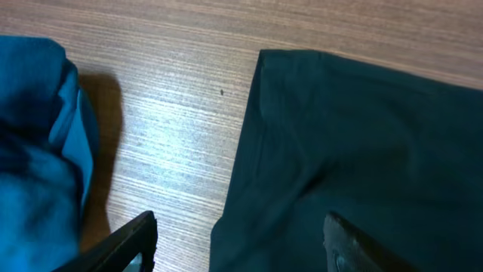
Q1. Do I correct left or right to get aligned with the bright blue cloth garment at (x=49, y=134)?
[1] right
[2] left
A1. 2

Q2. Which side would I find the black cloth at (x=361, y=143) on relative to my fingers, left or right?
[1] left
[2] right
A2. 2

